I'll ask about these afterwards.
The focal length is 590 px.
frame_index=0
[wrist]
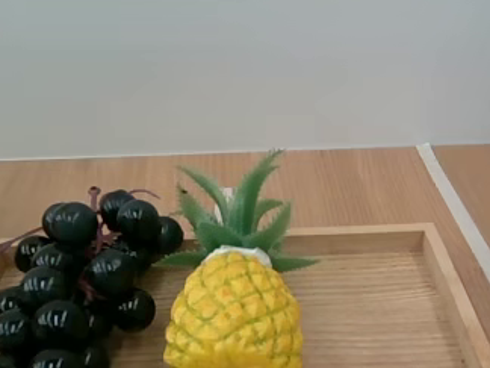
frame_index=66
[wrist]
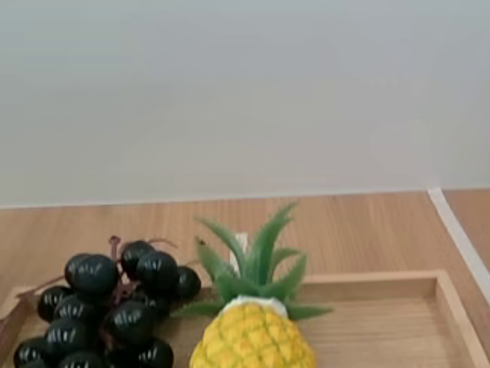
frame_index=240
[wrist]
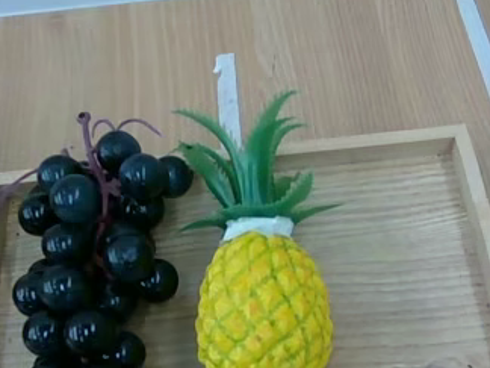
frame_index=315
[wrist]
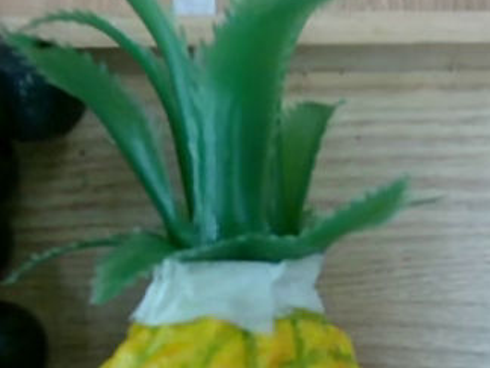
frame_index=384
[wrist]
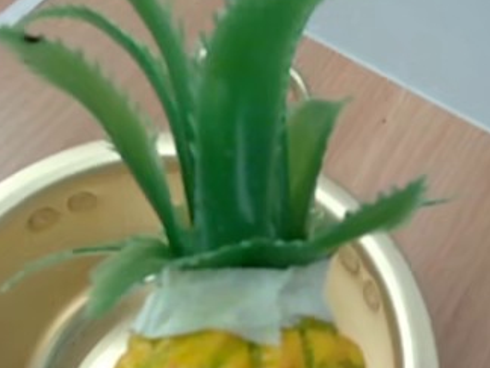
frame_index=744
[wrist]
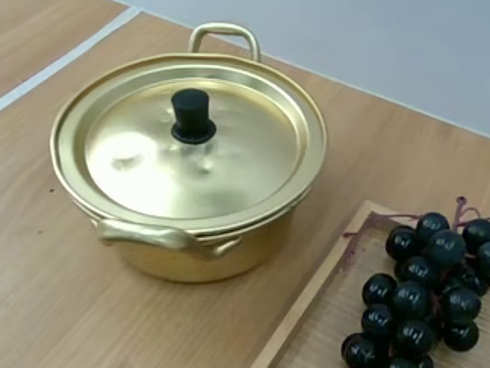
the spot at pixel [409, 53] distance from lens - 49cm.
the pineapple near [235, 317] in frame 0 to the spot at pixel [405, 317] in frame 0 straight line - 12cm.
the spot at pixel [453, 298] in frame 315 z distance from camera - 14cm.
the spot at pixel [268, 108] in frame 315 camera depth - 10cm.
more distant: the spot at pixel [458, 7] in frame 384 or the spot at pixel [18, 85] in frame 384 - The spot at pixel [18, 85] in frame 384.
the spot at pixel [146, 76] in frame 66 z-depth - 46cm.
